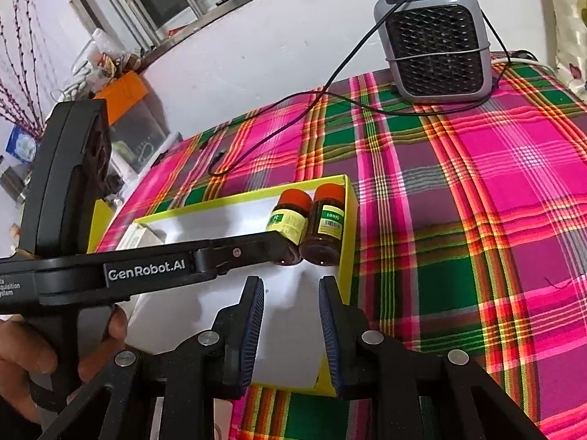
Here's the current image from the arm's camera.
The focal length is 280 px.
### Image-space vertical direction needed to move the bottle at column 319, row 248 onto the grey heater: up or down?
up

### Given a 50 mm finger opening, is the bottle narrow enough?
yes

### Which is it in the photo: is the grey heater to the left or to the right of the bottle?
right

